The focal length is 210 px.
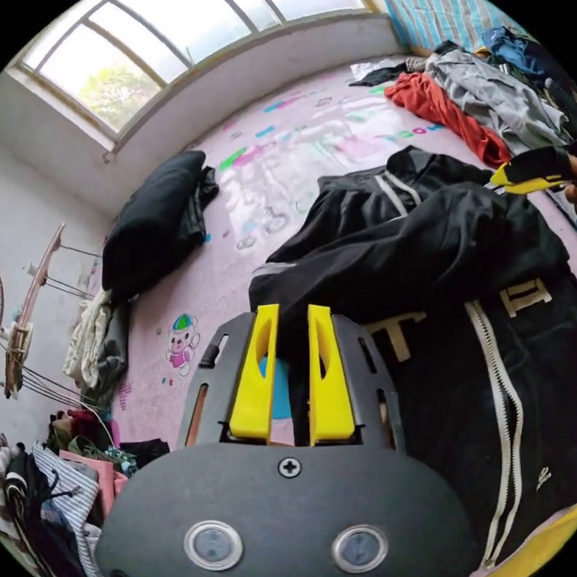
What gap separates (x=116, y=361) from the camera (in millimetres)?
462

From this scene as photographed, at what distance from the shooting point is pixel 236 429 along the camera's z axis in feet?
0.187

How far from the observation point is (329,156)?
1.569 ft

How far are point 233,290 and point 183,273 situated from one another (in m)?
0.216

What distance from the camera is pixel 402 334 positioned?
232mm

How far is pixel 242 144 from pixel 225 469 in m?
1.043

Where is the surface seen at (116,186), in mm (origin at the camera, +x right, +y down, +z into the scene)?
(-1543, -984, 1381)

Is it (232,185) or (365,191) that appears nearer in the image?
(365,191)

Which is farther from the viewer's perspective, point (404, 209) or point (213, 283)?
point (213, 283)

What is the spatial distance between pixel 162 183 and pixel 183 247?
0.243 metres

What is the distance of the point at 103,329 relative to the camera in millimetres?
496

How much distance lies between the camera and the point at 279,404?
0.266 m

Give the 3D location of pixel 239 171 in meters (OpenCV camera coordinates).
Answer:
(-0.165, -0.411, 0.655)

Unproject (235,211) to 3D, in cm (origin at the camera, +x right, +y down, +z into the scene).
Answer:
(-14.2, -20.9, 53.5)

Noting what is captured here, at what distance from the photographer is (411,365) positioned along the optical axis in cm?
20.7

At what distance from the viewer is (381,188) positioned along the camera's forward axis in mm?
324

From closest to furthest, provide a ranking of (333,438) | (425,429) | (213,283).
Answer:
(333,438) < (425,429) < (213,283)

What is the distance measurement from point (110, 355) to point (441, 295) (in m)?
0.800

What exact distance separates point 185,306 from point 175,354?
11.6cm

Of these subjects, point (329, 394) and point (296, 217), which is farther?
point (296, 217)

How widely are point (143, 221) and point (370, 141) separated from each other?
1.975ft

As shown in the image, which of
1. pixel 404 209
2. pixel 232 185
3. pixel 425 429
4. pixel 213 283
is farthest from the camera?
pixel 232 185

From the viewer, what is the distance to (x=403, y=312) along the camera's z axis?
23.7 cm
